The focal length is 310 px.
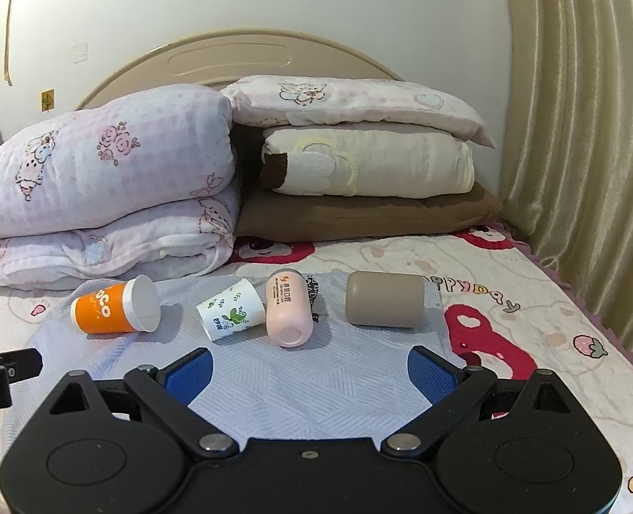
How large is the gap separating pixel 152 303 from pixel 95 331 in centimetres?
10.4

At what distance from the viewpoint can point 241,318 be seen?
0.400 m

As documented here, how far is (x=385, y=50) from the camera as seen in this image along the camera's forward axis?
36.50 inches

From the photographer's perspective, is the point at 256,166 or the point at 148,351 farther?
the point at 256,166

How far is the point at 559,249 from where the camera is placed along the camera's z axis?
88.7cm

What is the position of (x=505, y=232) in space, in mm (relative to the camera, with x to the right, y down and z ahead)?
(517, -75, 759)

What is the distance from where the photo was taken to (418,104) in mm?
620

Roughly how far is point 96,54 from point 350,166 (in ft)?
3.452

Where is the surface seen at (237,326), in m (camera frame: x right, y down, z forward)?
(-0.103, 0.090, 0.401)

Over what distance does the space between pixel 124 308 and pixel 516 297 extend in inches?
26.67

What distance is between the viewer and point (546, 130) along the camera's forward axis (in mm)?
861

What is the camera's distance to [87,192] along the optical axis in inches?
17.70

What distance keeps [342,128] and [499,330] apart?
0.492 m

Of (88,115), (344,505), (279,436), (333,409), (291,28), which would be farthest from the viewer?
(291,28)

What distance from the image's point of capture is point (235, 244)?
0.707 m

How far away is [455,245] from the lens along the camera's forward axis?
2.285 ft

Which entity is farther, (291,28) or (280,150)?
(291,28)

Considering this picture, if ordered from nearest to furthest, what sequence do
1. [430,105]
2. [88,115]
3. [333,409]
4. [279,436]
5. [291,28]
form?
[279,436] → [333,409] → [88,115] → [430,105] → [291,28]

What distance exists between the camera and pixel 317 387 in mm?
349

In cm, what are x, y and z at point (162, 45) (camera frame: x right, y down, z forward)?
(-49.5, -70.9, 78.6)

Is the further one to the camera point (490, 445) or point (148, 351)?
point (148, 351)

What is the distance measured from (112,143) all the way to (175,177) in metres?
0.133

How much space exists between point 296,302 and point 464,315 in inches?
11.79
